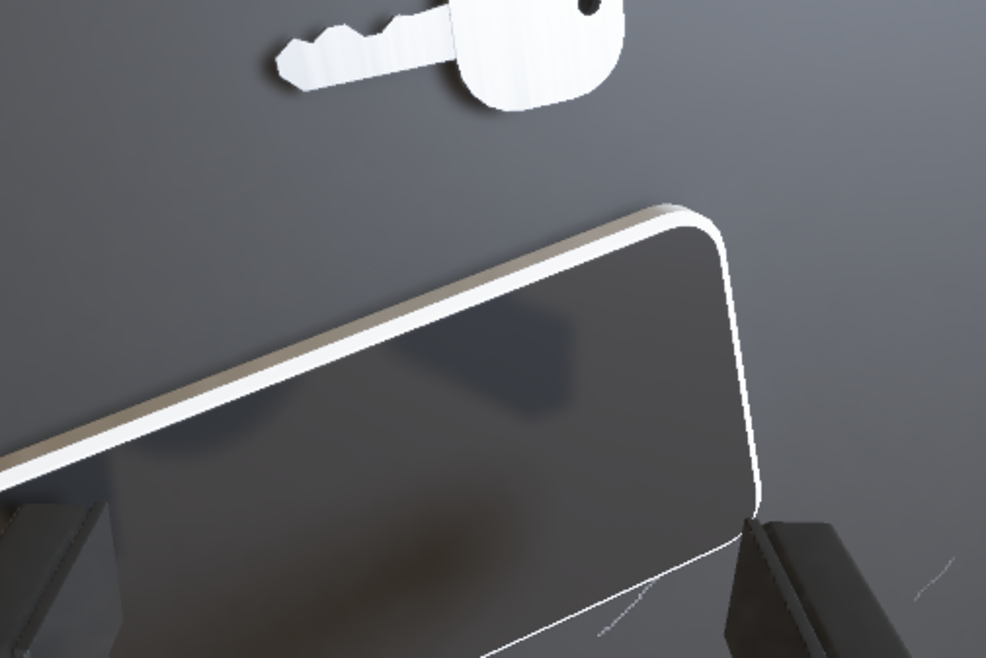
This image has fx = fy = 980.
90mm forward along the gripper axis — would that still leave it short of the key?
no
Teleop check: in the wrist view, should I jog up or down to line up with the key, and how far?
70mm up
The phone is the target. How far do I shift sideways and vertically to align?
6mm to the left, 3mm up
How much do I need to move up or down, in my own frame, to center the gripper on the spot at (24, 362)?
26mm up
